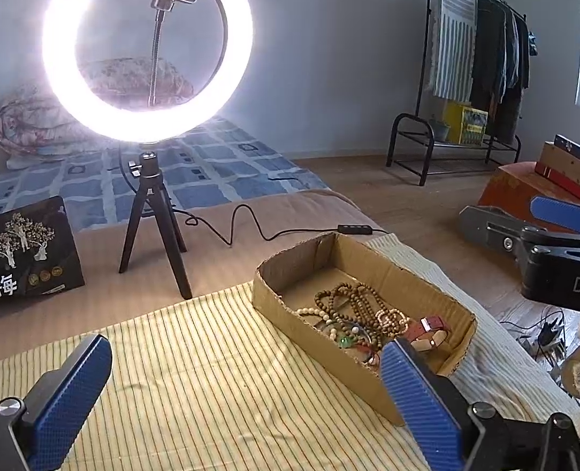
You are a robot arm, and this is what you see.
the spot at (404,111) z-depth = 87.3 inches
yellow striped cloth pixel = (215,416)
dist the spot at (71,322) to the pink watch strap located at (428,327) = 17.9 inches
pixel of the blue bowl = not in this picture
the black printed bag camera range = 12.9 inches
